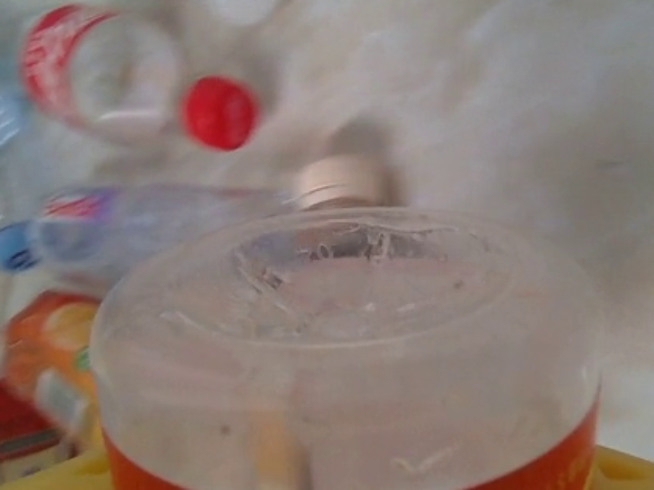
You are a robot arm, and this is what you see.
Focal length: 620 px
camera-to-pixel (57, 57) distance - 0.286 meters
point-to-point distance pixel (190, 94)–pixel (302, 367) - 0.213 meters
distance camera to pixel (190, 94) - 0.254 meters
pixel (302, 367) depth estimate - 0.061 meters
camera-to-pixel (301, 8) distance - 0.272 meters
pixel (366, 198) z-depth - 0.226 meters
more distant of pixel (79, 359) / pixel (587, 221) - Pixel (79, 359)
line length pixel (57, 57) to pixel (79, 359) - 0.140 meters
